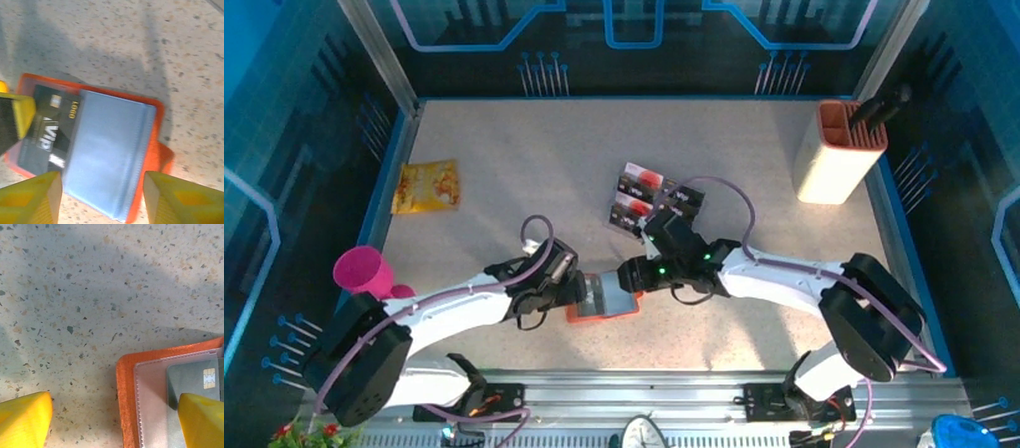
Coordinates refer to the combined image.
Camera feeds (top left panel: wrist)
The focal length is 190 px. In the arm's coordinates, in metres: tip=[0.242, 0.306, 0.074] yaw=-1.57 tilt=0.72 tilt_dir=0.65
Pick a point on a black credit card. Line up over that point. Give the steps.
Black credit card: pixel (48, 130)
Going straight down, the gripper lands at: (134, 163)
Gap right in the image ≈ -0.080 m
Gap up in the image ≈ 0.025 m
Image right, in the arm's axes = (cos(yaw), sin(yaw)) = (cos(-1.57), sin(-1.57)) = (0.001, -1.000)
Image up, in the arm's axes = (-sin(yaw), cos(yaw)) = (1.000, 0.001)
Move = gap right × image right + gap up × image up = -0.080 × (0.001, -1.000) + 0.025 × (1.000, 0.001) = (0.025, 0.080) m
Goal = tip + move = (0.242, 0.306) + (0.025, 0.080) = (0.267, 0.386) m
Length of the move = √(0.025² + 0.080²) = 0.084 m
Lined up before the move (within 0.02 m)? 0.084 ≥ 0.02, so no
